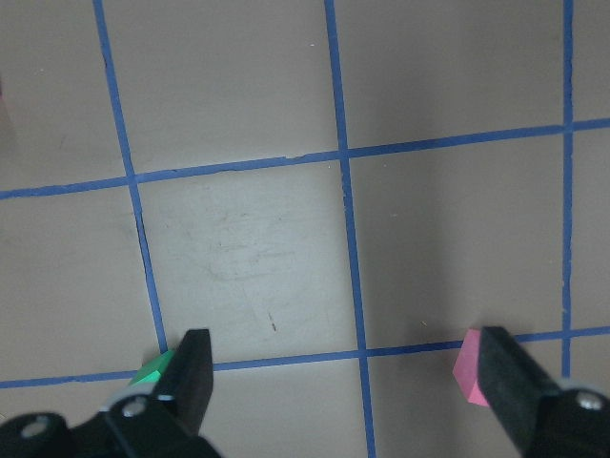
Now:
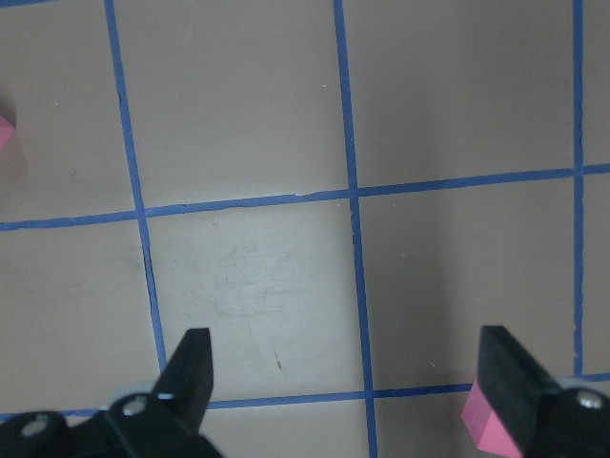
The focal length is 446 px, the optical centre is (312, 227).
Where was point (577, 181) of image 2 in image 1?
[566, 138]
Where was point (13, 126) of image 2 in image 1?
[1, 94]
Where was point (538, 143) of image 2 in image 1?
[528, 100]
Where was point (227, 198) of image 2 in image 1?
[217, 162]
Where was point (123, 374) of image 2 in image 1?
[121, 339]
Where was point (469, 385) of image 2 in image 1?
[460, 341]
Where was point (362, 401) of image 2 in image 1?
[356, 360]
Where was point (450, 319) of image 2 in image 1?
[441, 278]
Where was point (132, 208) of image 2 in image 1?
[123, 174]
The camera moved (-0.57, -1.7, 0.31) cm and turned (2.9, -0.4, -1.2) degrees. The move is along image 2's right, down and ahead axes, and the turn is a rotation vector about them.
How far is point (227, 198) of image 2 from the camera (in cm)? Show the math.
Same point in image 1: (217, 162)
Lens distortion: small
Corrected for the turn = (217, 162) rotated by (-2.9, 0.4, 1.2) degrees = (222, 183)
Parallax in y = 183 − 198 = -15 px
Pixels from centre = 183 − 227 = -44 px
Depth = (focal length × move down − pixels from centre × move ahead) ÷ parallax = (446 × (-1.7) − (-44) × 0.31) ÷ (-15) = (-758.2 − (-13.64)) ÷ (-15) = -744.56 ÷ (-15) = 49.6 cm
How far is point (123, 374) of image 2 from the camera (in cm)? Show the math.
Same point in image 1: (121, 339)
Lens distortion: small
Corrected for the turn = (121, 339) rotated by (-2.9, 0.4, 1.2) degrees = (119, 359)
Parallax in y = 359 − 374 = -15 px
Pixels from centre = 359 − 227 = 132 px
Depth = (focal length × move down − pixels from centre × move ahead) ÷ parallax = (446 × (-1.7) − 132 × 0.31) ÷ (-15) = (-758.2 − 40.92) ÷ (-15) = -799.12 ÷ (-15) = 53.3 cm
